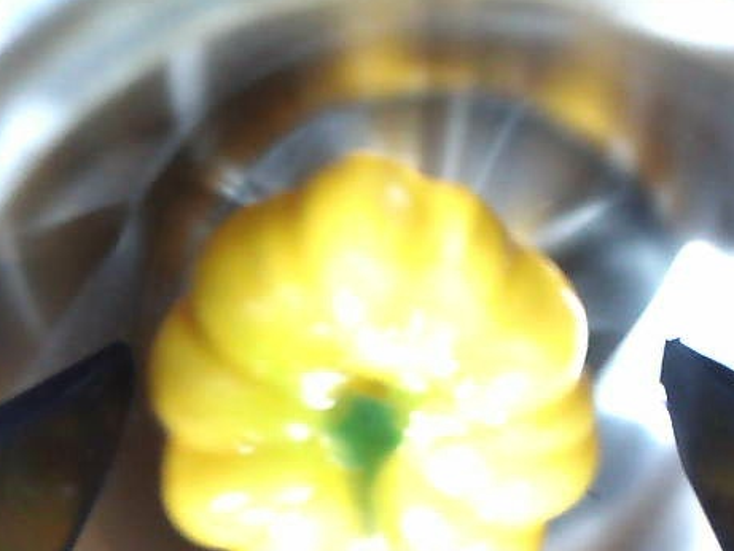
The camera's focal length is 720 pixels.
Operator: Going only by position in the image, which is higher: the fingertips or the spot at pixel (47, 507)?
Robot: The fingertips.
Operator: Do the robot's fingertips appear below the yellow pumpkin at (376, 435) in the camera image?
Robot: No.
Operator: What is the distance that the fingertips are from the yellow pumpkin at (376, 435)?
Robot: 0.5 inches.
